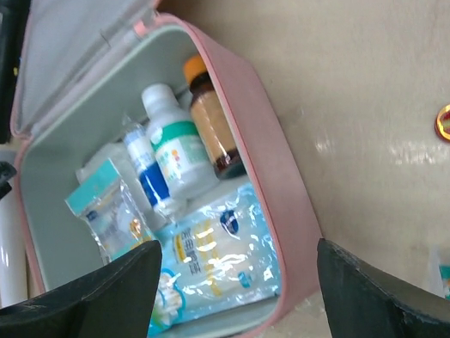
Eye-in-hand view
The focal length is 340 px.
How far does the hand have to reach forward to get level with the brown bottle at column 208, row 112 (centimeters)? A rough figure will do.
about 14 centimeters
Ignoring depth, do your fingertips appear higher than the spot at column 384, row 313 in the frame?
yes
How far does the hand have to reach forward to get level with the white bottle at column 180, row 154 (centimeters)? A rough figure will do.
about 13 centimeters
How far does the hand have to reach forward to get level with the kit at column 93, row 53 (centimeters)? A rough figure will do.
about 19 centimeters
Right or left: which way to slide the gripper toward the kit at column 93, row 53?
left
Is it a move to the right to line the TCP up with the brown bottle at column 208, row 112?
no
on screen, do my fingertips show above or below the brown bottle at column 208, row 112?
below
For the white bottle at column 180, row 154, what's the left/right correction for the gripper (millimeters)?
left 47 millimeters
